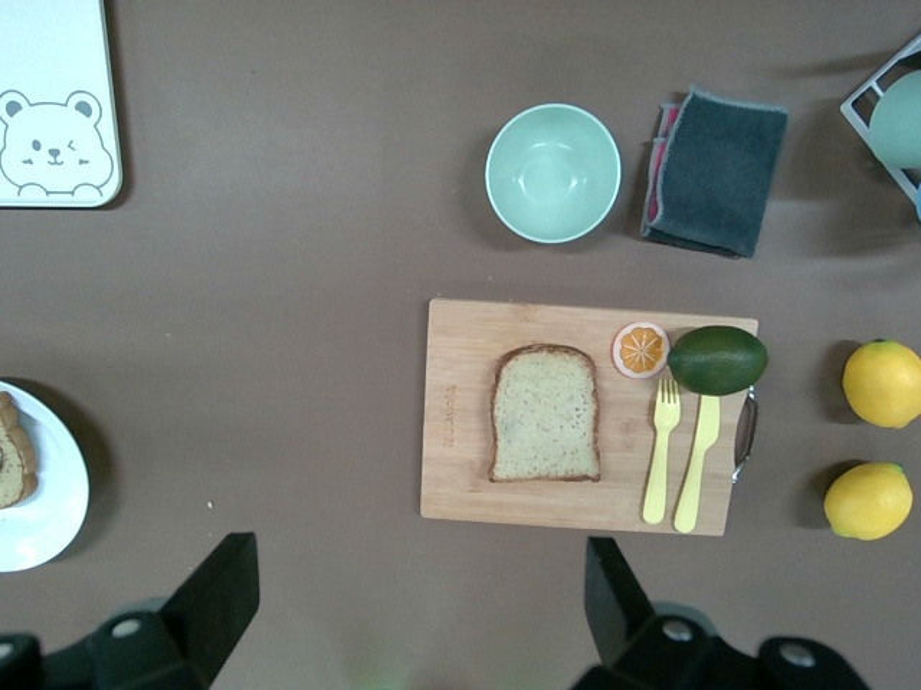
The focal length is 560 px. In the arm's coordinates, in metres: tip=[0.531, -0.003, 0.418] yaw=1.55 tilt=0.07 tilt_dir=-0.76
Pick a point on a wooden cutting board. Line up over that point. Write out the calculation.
Wooden cutting board: at (471, 334)
Where the gripper would land: (467, 339)
Offset right in the image ~ 0.004 m
Offset up in the image ~ 0.006 m
Image right, in the arm's axes = (cos(yaw), sin(yaw)) = (cos(1.55), sin(1.55)) = (0.021, 1.000)
Image up, in the arm's axes = (-sin(yaw), cos(yaw)) = (-1.000, 0.021)
Move = offset right * image right + offset up * image up = 0.004 * (0.021, 1.000) + 0.006 * (-1.000, 0.021) = (-0.006, 0.004) m
New position = tip + move = (0.531, -0.003) + (-0.006, 0.004) = (0.525, 0.001) m
Length of the move = sqrt((-0.006)**2 + 0.004**2) = 0.007 m
Already lined up (within 0.02 m)? 0.007 < 0.02, so yes
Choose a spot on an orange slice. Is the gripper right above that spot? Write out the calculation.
Orange slice: at (641, 344)
Where the gripper would land: (467, 339)
Offset right in the image ~ 0.173 m
Offset up in the image ~ -0.005 m
Image right, in the arm's axes = (cos(yaw), sin(yaw)) = (cos(1.55), sin(1.55)) = (0.021, 1.000)
Image up, in the arm's axes = (-sin(yaw), cos(yaw)) = (-1.000, 0.021)
Move = offset right * image right + offset up * image up = 0.173 * (0.021, 1.000) + (-0.005) * (-1.000, 0.021) = (0.009, 0.173) m
New position = tip + move = (0.531, -0.003) + (0.009, 0.173) = (0.540, 0.170) m
Length of the move = sqrt(0.009**2 + 0.173**2) = 0.173 m
Lined up (within 0.02 m)? 0.173 >= 0.02, so no
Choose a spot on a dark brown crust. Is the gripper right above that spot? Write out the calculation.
Dark brown crust: at (551, 348)
Where the gripper would land: (467, 339)
Offset right in the image ~ 0.083 m
Offset up in the image ~ -0.007 m
Image right, in the arm's axes = (cos(yaw), sin(yaw)) = (cos(1.55), sin(1.55)) = (0.021, 1.000)
Image up, in the arm's axes = (-sin(yaw), cos(yaw)) = (-1.000, 0.021)
Move = offset right * image right + offset up * image up = 0.083 * (0.021, 1.000) + (-0.007) * (-1.000, 0.021) = (0.009, 0.083) m
New position = tip + move = (0.531, -0.003) + (0.009, 0.083) = (0.540, 0.080) m
Length of the move = sqrt(0.009**2 + 0.083**2) = 0.083 m
Lined up (within 0.02 m)? 0.083 >= 0.02, so no
